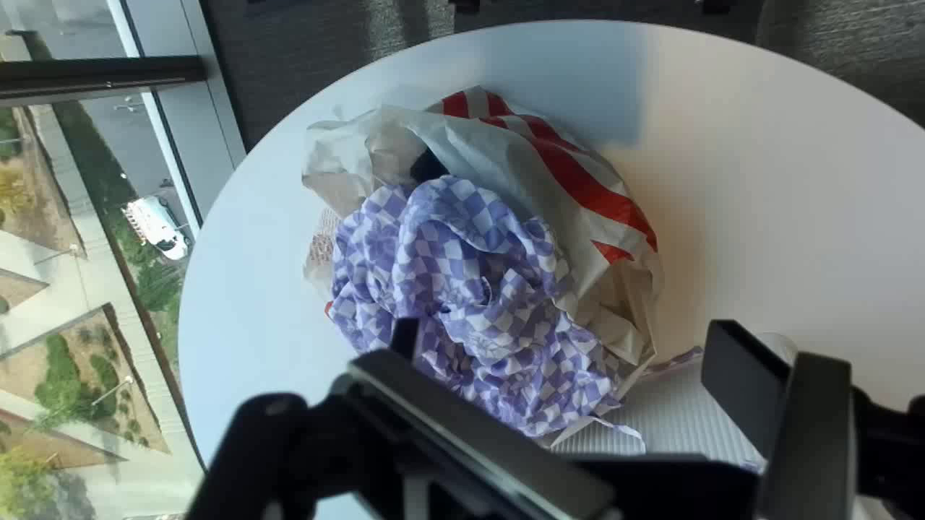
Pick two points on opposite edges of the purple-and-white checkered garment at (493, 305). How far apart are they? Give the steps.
Real size ≈ 28.2 cm
Edges: (338, 228), (616, 366)
Apparent size = sqrt((616 - 338)^2 + (366 - 228)^2) = 310 px
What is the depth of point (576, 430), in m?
0.470
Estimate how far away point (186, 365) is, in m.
0.724
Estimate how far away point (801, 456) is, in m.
0.088
